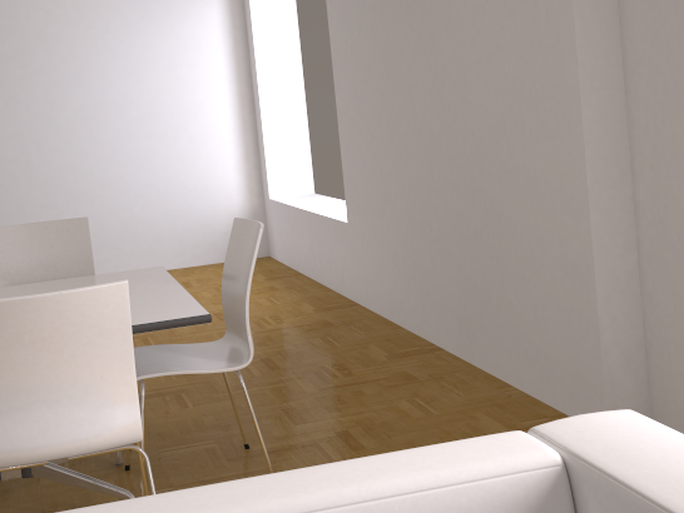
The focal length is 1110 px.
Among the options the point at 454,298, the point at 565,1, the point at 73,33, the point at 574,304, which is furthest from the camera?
the point at 73,33

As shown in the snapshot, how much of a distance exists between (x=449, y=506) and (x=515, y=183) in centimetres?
328

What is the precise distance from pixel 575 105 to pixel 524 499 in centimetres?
276

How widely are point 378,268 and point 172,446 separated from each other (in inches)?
93.8

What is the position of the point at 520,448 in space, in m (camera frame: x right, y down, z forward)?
(0.25, 0.27, 1.60)

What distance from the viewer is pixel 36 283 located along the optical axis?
14.7ft

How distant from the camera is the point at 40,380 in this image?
3.01 metres

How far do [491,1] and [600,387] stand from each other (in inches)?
64.9

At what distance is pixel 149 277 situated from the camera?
4.37m

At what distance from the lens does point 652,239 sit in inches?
160

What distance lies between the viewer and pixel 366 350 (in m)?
5.92

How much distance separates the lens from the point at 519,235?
15.5 ft

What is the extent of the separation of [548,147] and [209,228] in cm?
555

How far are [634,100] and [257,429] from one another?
1795mm

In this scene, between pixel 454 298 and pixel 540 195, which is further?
pixel 454 298

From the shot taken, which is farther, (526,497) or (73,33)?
(73,33)

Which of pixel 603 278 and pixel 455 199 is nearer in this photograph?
pixel 603 278

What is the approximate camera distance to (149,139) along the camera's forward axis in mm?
9300

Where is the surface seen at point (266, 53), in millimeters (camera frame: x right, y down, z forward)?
(-640, -1717, 9266)

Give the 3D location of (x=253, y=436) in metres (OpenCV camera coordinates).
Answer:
(-0.36, 0.74, 4.63)

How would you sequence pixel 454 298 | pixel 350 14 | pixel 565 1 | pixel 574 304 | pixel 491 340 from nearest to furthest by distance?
pixel 565 1 → pixel 574 304 → pixel 491 340 → pixel 454 298 → pixel 350 14

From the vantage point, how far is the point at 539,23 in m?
4.26

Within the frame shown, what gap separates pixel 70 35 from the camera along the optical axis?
902 cm
